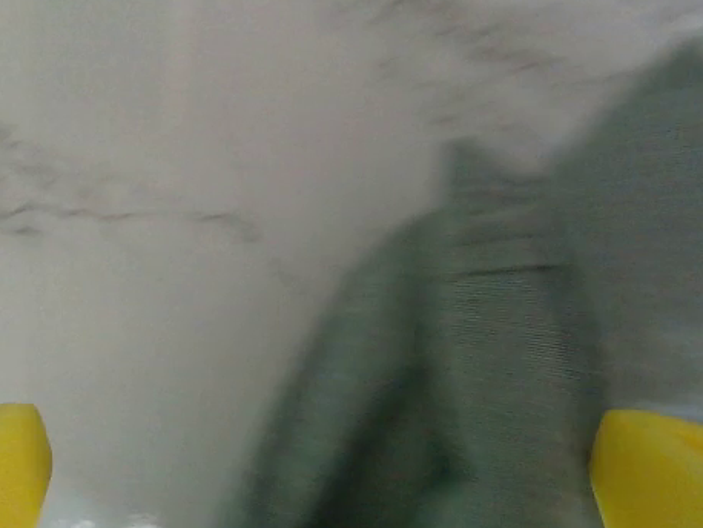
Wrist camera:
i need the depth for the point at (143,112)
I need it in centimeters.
That's 14.7 centimeters.

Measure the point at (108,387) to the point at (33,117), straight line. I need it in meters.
0.071 meters

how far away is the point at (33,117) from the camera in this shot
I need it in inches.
The point at (33,117) sits about 5.5 inches away.

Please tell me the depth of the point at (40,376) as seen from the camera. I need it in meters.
That's 0.150 meters.

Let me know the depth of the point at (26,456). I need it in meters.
Looks like 0.087 meters.

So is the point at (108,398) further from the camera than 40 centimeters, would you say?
No

